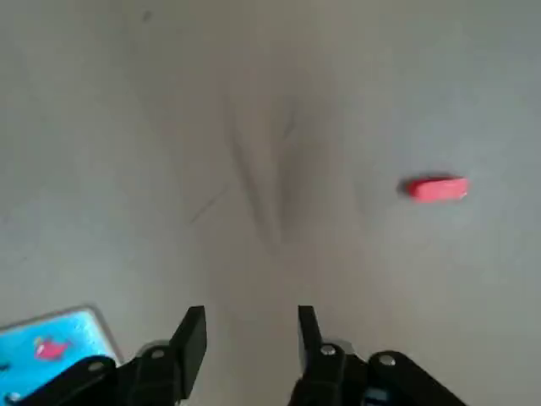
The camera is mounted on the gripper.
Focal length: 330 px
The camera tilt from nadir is 14 deg.
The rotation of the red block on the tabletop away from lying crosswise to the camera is 3 deg.
